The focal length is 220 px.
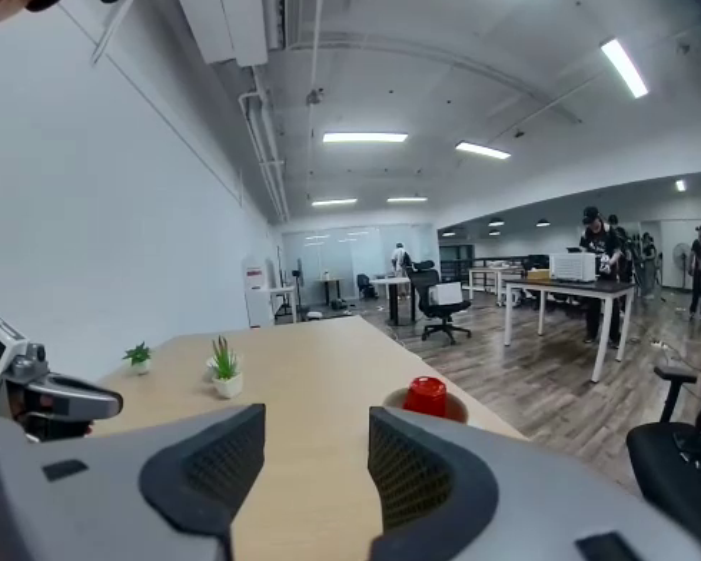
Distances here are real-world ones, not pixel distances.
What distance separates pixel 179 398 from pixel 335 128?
14.613 feet

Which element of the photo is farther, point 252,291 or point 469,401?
point 252,291

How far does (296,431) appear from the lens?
0.28m

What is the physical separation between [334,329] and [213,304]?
4.199 feet

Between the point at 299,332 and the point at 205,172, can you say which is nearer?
the point at 299,332

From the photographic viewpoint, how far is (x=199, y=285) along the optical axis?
1365mm

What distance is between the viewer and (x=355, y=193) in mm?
5511

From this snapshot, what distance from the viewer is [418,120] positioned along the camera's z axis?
3.53 m

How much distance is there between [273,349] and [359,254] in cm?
480.1

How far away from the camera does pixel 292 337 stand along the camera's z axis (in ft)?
2.69

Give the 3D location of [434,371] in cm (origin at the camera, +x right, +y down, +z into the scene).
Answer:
(19.7, 20.3, 46.1)

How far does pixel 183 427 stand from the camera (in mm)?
56

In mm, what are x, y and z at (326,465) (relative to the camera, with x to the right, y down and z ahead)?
(-23, 236, 217)

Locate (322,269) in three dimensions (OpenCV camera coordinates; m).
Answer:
(-0.670, -0.268, 5.188)

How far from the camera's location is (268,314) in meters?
2.70

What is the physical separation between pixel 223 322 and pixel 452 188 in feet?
20.10

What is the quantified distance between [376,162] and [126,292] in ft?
18.02

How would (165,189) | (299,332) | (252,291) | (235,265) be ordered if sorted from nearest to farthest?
(299,332)
(165,189)
(235,265)
(252,291)

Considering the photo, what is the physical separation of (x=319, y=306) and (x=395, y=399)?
191.07 inches

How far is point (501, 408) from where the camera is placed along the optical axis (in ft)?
4.01

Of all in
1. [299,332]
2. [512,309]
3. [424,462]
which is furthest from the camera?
[512,309]

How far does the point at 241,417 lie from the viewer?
0.08m

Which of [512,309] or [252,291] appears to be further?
[512,309]
